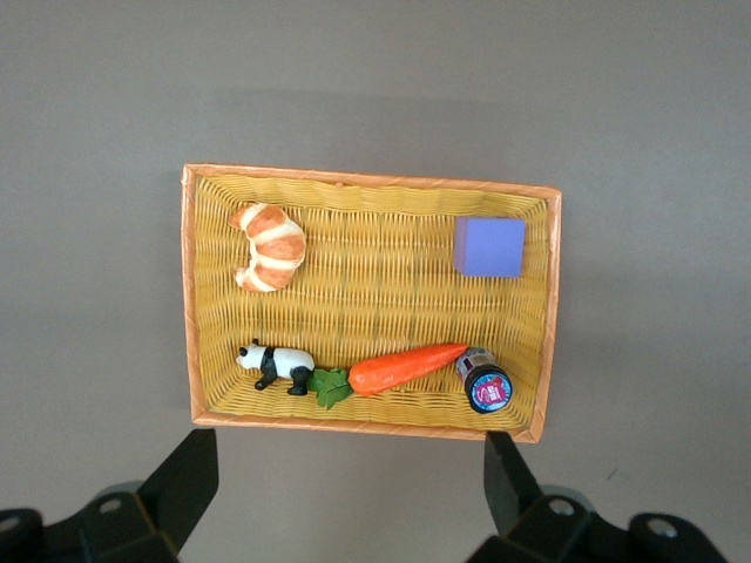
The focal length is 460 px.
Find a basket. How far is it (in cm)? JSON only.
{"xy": [377, 287], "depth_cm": 54.2}
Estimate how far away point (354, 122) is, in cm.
51.8
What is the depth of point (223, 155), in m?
0.522
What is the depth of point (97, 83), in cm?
50.8
